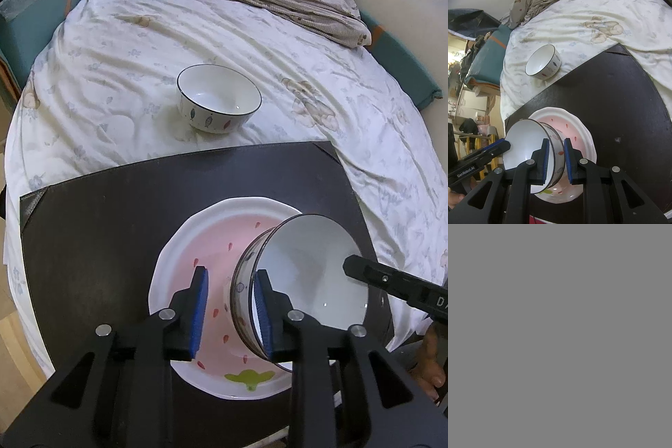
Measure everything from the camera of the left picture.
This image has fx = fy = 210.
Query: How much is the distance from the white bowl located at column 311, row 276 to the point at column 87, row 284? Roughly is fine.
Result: about 21 centimetres
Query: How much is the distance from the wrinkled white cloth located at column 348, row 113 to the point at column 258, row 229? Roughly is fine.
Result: about 35 centimetres
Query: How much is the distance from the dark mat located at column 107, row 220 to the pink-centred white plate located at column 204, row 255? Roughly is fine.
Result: about 11 centimetres
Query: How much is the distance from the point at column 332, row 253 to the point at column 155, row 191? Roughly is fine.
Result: about 18 centimetres
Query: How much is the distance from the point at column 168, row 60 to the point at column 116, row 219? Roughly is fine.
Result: about 29 centimetres
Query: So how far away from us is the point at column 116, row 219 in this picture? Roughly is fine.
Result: about 20 centimetres
